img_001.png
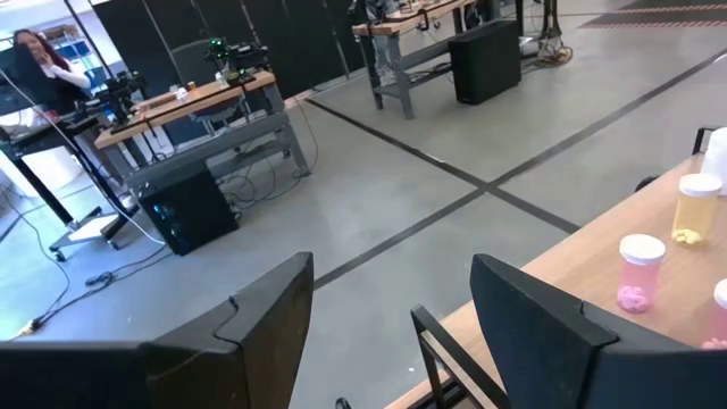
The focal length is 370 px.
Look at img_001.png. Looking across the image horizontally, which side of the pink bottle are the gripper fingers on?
left
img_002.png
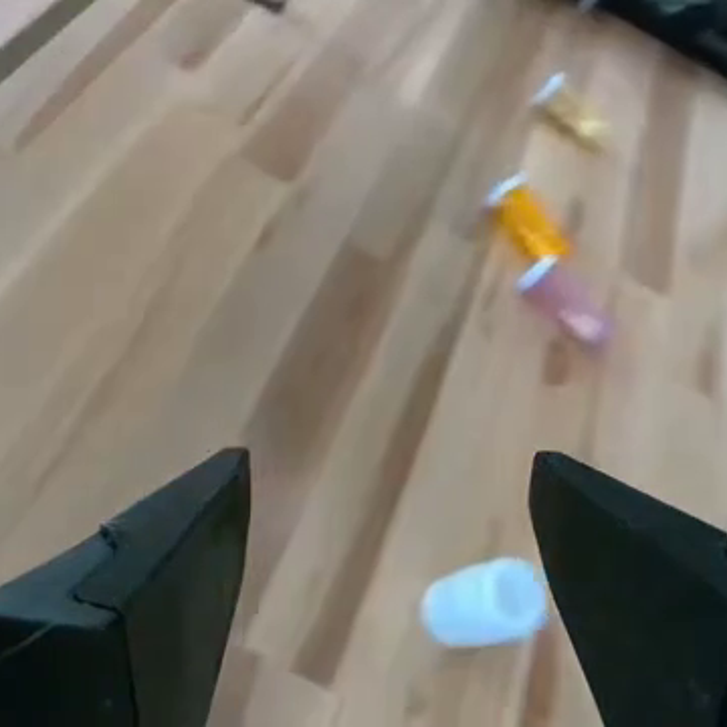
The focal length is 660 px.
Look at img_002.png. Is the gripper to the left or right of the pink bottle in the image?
left
